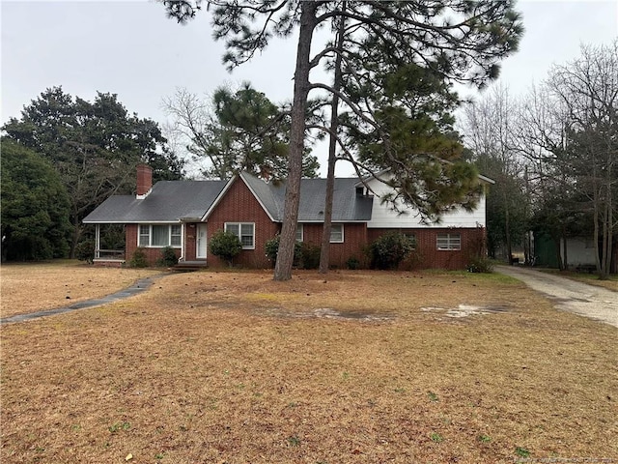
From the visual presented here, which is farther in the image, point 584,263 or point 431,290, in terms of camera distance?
point 584,263

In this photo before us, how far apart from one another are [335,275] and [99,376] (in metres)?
13.2

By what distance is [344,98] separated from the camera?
526 inches

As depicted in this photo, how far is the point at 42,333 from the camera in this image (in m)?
6.37

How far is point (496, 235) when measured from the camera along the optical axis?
30656 mm

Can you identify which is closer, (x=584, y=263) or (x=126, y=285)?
(x=126, y=285)

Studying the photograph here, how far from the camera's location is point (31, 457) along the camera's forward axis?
2.82m

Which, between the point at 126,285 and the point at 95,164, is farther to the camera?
the point at 95,164

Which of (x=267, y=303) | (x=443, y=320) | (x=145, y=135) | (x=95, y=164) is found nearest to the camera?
(x=443, y=320)

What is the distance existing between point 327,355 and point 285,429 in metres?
2.06

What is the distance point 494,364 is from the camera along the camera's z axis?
4.92 m

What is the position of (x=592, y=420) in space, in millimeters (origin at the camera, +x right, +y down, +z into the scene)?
(2409, 1596, 3426)

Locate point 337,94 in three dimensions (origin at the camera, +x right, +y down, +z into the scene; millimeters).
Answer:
(966, -4665, 13664)

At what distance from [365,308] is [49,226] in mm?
25054

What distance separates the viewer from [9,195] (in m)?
23.3

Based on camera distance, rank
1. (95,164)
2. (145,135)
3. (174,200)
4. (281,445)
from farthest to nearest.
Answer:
(145,135), (95,164), (174,200), (281,445)

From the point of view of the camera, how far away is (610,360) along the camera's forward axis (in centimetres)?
516

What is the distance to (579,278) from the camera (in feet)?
58.2

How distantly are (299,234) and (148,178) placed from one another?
37.0 feet

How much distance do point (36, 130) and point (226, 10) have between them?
30.2 m

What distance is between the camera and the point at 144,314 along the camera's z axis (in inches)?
316

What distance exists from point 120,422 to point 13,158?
27212mm

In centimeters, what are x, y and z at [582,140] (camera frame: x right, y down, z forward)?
(1175, -392, 1730)
